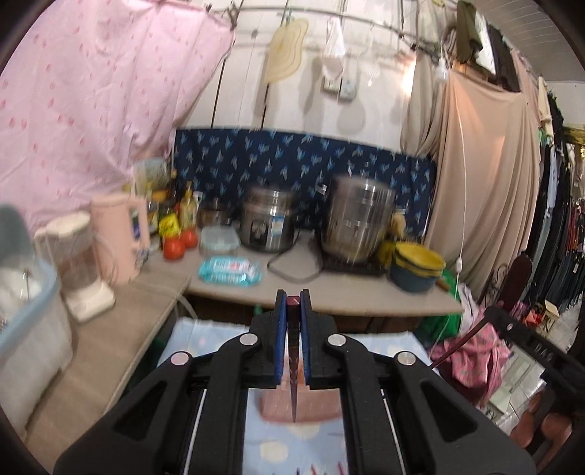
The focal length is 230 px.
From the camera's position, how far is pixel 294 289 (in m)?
0.733

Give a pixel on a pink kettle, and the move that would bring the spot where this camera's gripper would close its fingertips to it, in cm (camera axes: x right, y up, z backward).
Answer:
[119,241], offset (-48.0, 2.2, -35.6)

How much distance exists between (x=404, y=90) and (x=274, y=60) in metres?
0.803

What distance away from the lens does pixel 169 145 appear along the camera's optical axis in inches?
39.78

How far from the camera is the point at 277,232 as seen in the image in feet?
2.995

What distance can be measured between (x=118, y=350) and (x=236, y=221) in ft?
2.883

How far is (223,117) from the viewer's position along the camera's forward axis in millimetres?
1086

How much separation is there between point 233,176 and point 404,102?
1.110 metres

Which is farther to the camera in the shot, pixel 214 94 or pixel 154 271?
pixel 214 94

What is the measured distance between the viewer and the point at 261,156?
1073mm

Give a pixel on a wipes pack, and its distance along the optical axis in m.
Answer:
(230, 270), 0.697 m

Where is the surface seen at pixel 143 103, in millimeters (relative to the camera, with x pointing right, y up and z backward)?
(-633, 562, -666)

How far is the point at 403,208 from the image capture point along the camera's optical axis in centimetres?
110.1

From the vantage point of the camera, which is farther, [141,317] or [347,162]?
[347,162]

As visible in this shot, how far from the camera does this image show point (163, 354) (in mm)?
400

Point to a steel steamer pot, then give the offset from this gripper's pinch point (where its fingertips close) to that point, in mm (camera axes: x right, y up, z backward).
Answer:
(360,223), offset (252, 85, -681)

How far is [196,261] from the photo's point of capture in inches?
30.67

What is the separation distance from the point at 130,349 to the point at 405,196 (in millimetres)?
1296

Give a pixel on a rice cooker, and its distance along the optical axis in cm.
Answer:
[269, 223], 88.5 cm

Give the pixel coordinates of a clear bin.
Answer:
(26, 311)

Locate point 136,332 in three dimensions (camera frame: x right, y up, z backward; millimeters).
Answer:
(-353, -215, -382)

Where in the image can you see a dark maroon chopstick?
(293, 347)

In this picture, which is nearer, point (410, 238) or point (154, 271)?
point (154, 271)
